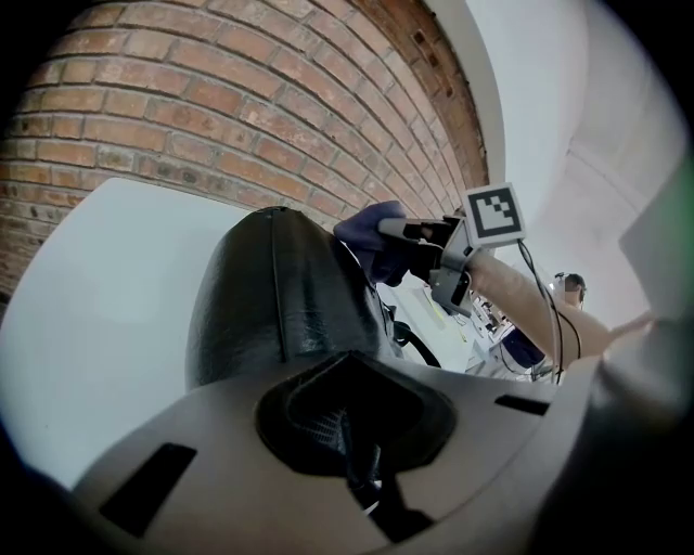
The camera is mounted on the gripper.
Along the viewing direction, how far away is the surface at [238, 245]? Round it. Tell me briefly. Close to 14 cm.
At what distance from the camera does the black backpack at [285, 291] appear? Round it. Tell me briefly. About 12 cm.
Straight-line distance, the black backpack at [285, 291] to the cloth at [368, 228]? Round it. Tell me briefly. approx 18 cm
Give me the range from the camera to the surface at [333, 169]. Round it. Tell me briefly. Roughly 39 cm from the viewpoint.
the depth at the surface at [230, 203]? Round it. Tell me briefly. Roughly 34 cm from the viewpoint.
